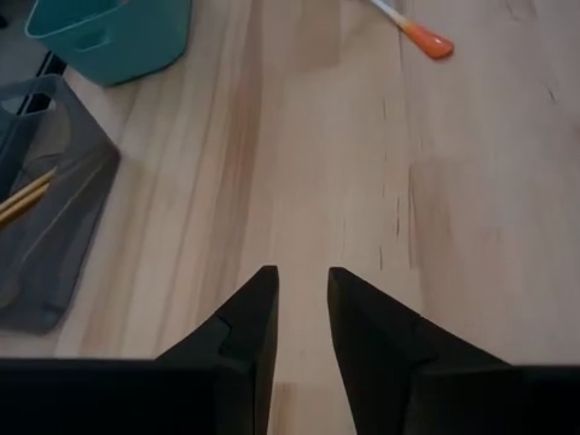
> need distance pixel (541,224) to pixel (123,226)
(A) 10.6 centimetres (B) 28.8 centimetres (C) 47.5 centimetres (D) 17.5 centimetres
B
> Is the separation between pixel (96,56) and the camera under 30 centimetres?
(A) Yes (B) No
B
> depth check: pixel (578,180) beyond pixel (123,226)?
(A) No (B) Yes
A
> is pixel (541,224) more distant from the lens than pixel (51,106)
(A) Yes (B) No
B
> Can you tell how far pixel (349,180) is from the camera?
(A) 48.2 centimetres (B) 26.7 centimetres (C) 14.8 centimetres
B
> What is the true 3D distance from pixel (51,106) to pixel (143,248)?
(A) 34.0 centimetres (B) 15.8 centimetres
B
